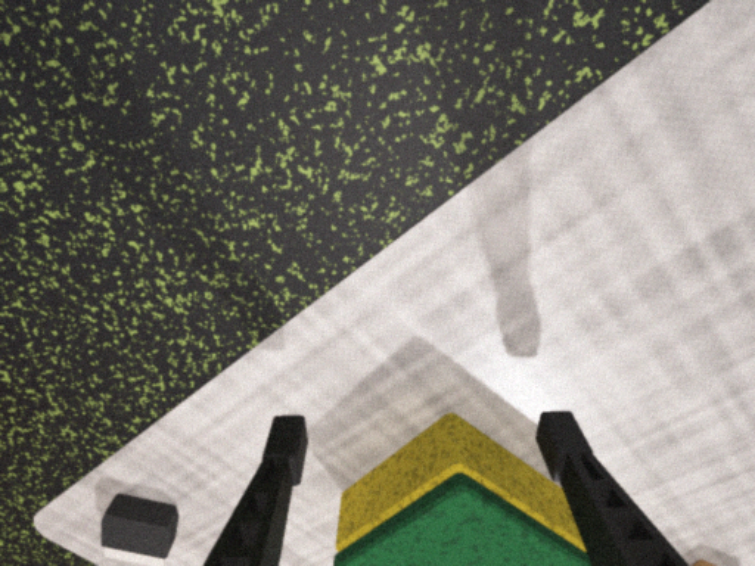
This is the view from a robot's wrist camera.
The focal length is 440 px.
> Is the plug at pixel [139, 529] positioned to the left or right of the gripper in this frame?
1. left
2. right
1
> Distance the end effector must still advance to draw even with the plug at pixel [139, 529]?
1.2 cm
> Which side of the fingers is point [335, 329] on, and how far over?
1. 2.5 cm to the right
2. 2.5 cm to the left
2
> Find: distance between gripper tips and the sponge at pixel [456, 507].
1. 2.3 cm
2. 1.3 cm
1
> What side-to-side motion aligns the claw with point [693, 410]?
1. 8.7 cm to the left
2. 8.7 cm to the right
2
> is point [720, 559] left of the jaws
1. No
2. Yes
1
